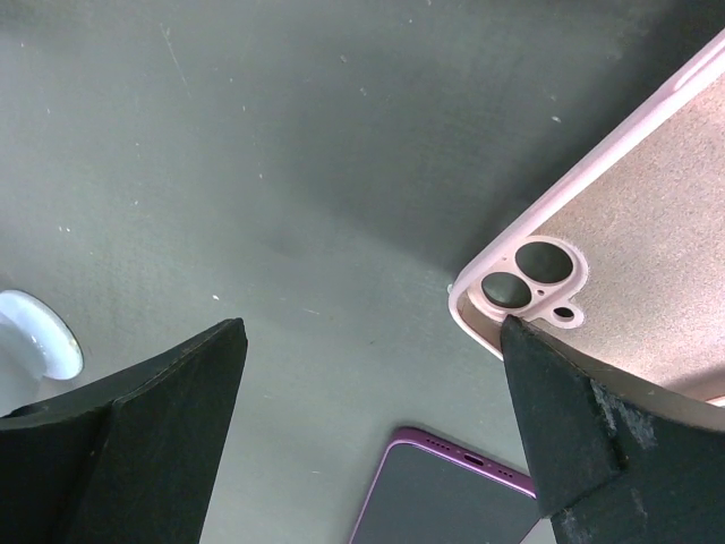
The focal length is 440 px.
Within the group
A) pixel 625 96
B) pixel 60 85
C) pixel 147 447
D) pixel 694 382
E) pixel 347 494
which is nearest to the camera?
pixel 147 447

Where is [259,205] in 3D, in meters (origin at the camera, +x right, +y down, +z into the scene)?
(-0.040, -0.025, 0.165)

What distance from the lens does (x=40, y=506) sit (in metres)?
0.062

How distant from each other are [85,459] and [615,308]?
0.137 m

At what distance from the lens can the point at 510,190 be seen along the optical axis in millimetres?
130

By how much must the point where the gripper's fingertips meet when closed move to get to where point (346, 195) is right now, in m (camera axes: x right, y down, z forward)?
(-0.008, -0.045, 0.001)

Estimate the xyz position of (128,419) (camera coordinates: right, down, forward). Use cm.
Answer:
(-4.3, 2.7, 7.9)

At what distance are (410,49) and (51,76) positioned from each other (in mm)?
143

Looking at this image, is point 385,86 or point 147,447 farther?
point 385,86

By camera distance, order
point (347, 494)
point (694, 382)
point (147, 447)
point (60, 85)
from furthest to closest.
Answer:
1. point (347, 494)
2. point (60, 85)
3. point (694, 382)
4. point (147, 447)

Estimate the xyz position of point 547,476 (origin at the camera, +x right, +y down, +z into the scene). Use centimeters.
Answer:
(4.5, 5.1, 10.9)

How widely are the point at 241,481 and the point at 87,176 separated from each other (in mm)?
194

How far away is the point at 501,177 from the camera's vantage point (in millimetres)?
129

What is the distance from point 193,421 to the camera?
10.7 cm

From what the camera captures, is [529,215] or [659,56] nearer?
[659,56]

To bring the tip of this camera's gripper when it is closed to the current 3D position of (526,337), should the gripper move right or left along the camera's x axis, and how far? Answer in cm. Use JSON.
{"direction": "right", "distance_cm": 4.4}

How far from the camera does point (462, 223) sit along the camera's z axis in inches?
5.54

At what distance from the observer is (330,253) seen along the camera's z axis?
0.539 feet

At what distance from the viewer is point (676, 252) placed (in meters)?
0.119

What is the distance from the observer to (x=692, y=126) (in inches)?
4.11

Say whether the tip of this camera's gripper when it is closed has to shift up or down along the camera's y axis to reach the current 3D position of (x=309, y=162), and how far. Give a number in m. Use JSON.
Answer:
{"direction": "up", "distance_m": 0.056}

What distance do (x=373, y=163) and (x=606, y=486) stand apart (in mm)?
105

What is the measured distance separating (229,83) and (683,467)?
0.152m

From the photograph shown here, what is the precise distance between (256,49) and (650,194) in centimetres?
12.1

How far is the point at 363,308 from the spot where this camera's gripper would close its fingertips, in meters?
0.023

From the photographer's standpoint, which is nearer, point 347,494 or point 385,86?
point 385,86

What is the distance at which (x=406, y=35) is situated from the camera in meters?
0.120
